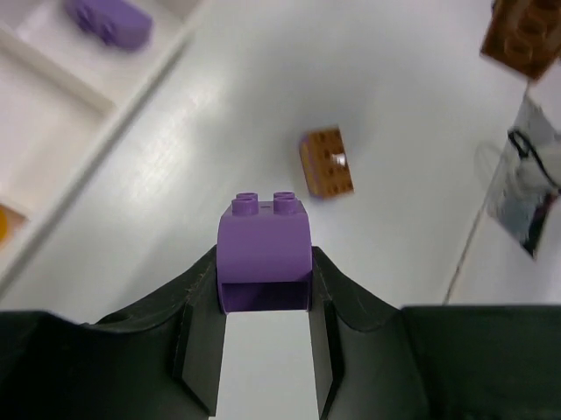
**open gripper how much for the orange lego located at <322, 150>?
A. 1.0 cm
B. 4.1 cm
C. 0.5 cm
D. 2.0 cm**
B

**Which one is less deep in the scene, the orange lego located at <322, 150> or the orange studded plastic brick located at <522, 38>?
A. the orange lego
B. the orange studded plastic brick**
B

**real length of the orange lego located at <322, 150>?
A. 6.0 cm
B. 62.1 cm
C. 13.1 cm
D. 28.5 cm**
A

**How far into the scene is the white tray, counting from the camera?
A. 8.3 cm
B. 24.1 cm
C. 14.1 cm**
B

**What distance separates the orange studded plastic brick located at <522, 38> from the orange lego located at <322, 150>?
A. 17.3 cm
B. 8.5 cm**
A

